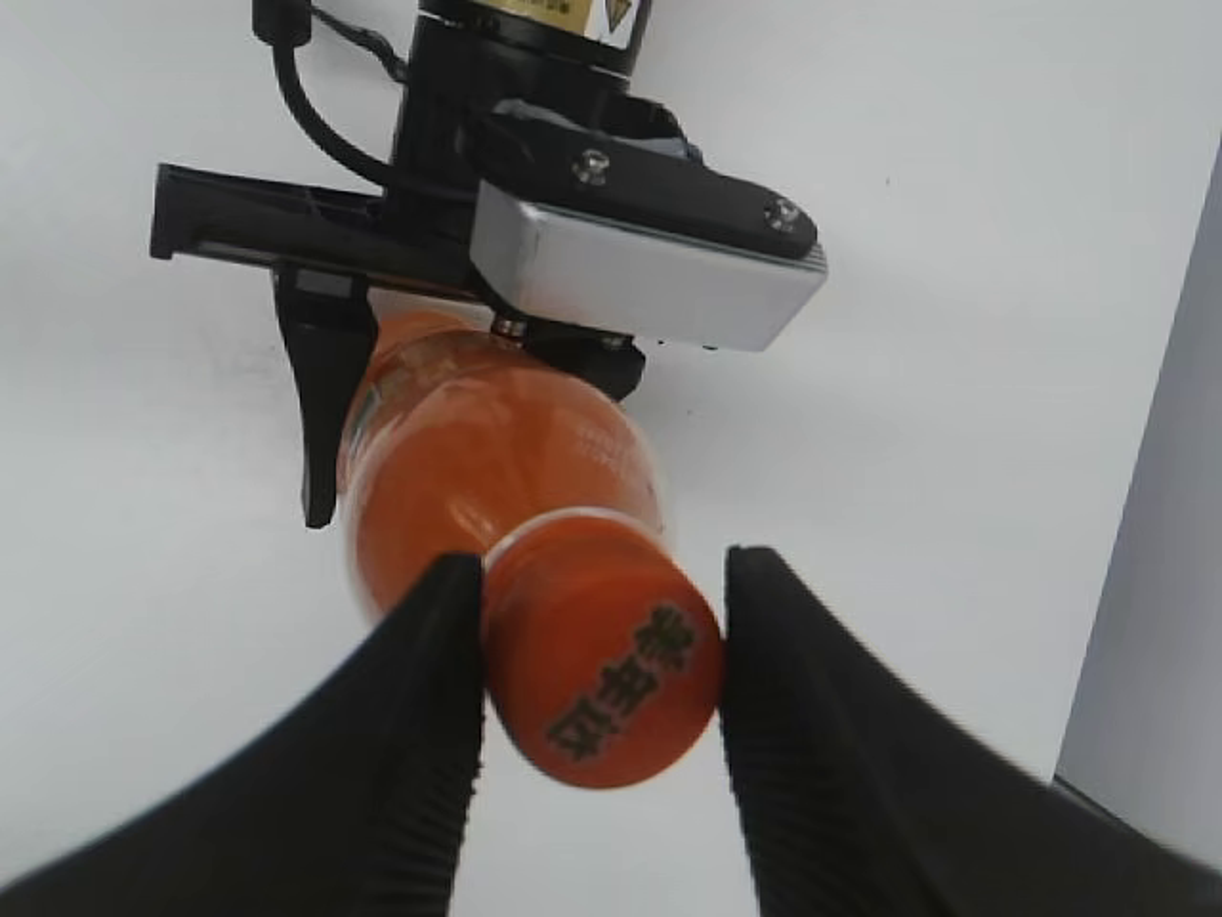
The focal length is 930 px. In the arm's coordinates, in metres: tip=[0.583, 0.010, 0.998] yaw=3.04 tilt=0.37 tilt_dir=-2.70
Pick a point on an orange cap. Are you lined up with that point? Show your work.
Orange cap: at (608, 681)
Going straight down, the gripper lands at: (608, 625)
Offset right in the image ≈ -0.004 m
Offset up in the image ≈ -0.002 m
Image right, in the arm's axes = (cos(yaw), sin(yaw)) = (cos(3.04), sin(3.04)) = (-0.995, 0.101)
Image up, in the arm's axes = (-sin(yaw), cos(yaw)) = (-0.101, -0.995)
Move = offset right × image right + offset up × image up = -0.004 × (-0.995, 0.101) + (-0.002) × (-0.101, -0.995) = (0.004, 0.002) m
Goal = tip + move = (0.583, 0.010) + (0.004, 0.002) = (0.587, 0.012) m
Length of the move = √(0.004² + 0.002²) = 0.004 m
Lined up (within 0.02 m)? 0.004 < 0.02, so yes
